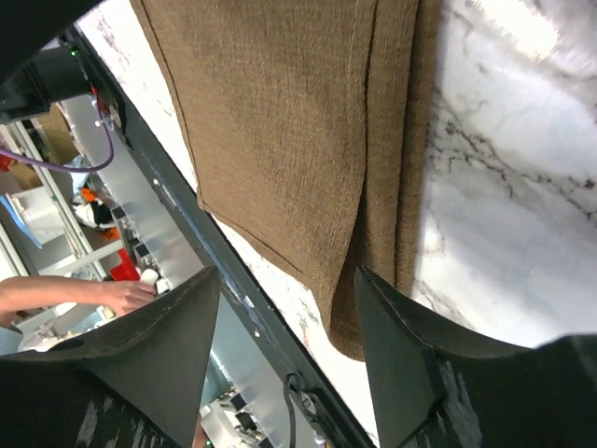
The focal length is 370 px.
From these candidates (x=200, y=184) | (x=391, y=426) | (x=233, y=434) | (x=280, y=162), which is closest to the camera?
(x=391, y=426)

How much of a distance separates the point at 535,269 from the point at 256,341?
15.53 inches

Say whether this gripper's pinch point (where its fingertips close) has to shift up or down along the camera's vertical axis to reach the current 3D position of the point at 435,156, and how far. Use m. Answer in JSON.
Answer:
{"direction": "up", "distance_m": 0.046}

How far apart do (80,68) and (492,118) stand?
52.4cm

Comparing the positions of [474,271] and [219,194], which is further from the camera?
[219,194]

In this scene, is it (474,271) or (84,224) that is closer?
(474,271)

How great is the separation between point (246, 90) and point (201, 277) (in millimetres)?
118

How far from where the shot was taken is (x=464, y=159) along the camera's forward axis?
0.130 m

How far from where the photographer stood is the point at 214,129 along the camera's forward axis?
27.2 centimetres

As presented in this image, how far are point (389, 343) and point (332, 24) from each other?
0.113 meters

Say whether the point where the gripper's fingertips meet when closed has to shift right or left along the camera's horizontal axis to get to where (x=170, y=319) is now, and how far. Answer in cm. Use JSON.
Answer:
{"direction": "left", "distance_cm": 2.8}

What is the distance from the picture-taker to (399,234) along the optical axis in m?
0.164

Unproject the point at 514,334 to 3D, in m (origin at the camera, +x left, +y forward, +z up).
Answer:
(-0.087, 0.148, -0.044)

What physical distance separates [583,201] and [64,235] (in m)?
2.587

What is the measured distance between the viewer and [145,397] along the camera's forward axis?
0.079m

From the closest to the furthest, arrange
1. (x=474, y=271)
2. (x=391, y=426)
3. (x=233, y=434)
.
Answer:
1. (x=391, y=426)
2. (x=474, y=271)
3. (x=233, y=434)

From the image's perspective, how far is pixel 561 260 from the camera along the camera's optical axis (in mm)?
120

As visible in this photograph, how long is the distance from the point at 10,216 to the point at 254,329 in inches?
88.42

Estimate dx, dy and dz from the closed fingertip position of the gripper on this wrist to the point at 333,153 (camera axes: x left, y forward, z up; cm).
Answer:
(-2.1, 1.7, 5.2)

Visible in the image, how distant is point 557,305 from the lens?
12.8cm

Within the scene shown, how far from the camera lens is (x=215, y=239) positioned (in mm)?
423

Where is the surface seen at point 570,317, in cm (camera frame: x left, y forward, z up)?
(-9.4, 12.6, -3.2)

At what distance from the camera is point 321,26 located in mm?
140

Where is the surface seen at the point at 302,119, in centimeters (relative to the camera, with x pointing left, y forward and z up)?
(-0.1, 17.5, 5.1)

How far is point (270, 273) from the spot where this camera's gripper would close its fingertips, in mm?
185

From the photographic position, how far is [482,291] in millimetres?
151
